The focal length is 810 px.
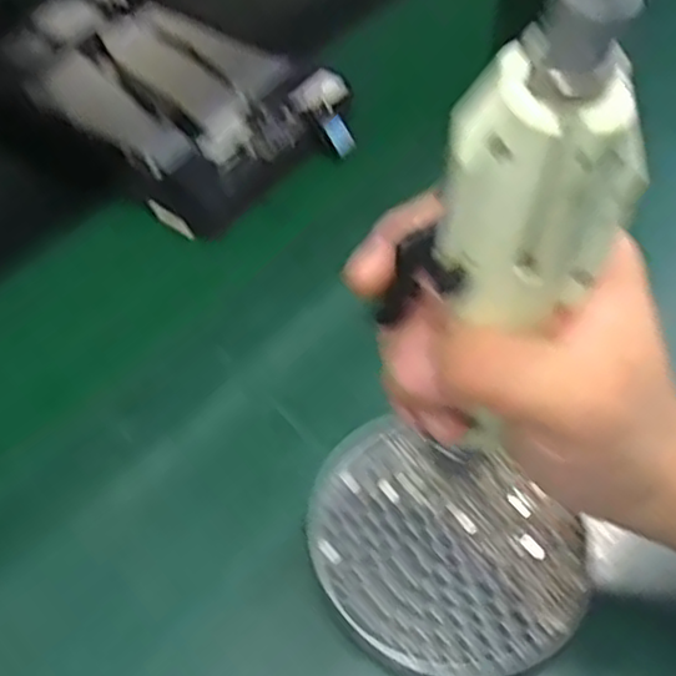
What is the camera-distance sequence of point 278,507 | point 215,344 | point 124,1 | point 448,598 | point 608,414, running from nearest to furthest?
point 608,414
point 448,598
point 278,507
point 215,344
point 124,1

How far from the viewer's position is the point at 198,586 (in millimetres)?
353

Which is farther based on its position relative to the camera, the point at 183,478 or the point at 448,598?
the point at 183,478

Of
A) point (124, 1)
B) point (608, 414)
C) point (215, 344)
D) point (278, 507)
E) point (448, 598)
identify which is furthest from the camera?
point (124, 1)

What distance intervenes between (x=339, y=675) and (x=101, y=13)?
492 millimetres

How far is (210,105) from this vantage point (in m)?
0.51

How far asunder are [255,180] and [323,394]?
6.09 inches

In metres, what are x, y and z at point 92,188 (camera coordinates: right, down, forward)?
(-0.154, -0.094, 0.505)

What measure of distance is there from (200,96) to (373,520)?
0.994 ft

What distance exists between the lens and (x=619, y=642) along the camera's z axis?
13.44 inches

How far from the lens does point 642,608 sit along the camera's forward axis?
1.157ft

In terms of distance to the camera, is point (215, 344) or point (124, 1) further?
point (124, 1)

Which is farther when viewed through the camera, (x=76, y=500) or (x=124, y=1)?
(x=124, y=1)

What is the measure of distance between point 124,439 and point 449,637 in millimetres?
179

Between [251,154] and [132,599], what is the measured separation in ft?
0.89

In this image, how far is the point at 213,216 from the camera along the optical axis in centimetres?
47.7

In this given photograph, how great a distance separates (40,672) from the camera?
0.33 metres

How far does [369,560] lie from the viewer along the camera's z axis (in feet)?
1.15

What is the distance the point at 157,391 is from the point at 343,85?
0.25 meters

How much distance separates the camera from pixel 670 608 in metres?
0.35

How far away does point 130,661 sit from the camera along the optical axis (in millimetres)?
334

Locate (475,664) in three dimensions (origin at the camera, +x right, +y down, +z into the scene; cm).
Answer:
(5.5, 13.0, 32.5)

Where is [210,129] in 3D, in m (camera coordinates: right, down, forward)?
(-0.081, -0.131, 0.506)
